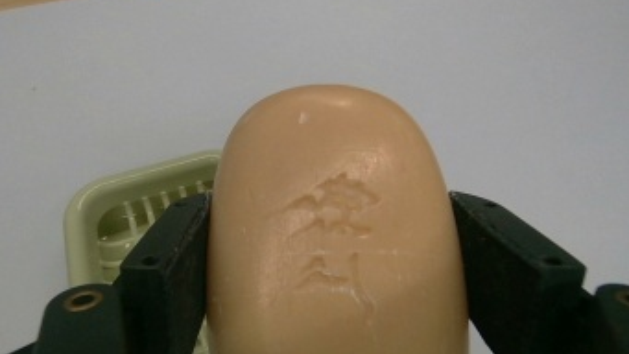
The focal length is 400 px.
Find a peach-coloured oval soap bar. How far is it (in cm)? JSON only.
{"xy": [338, 305], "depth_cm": 7.3}
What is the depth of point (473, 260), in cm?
8.4
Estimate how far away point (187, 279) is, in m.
0.076
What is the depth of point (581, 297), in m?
0.067
